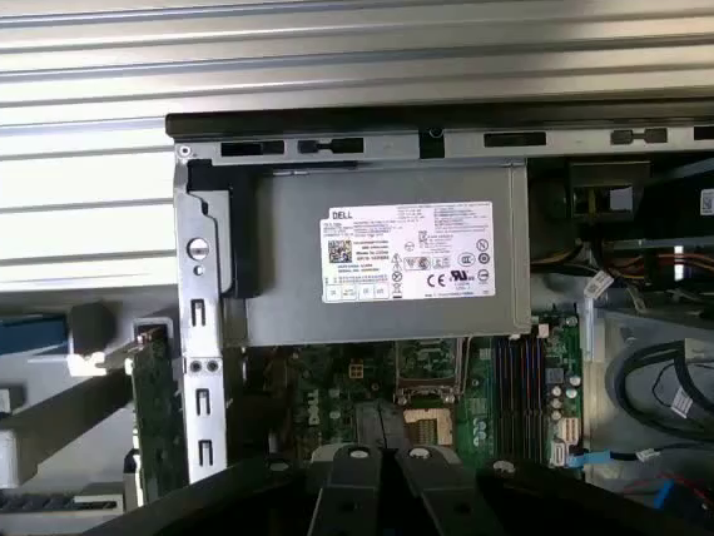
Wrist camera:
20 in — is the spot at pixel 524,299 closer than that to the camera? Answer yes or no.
Yes.
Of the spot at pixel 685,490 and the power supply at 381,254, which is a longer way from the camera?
The spot at pixel 685,490.
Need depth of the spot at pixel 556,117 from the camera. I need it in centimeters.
21.4 cm.
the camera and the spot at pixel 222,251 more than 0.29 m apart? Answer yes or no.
No.
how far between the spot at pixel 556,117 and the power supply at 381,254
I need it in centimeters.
9.5 cm.
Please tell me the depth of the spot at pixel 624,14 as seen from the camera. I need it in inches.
15.0 in.
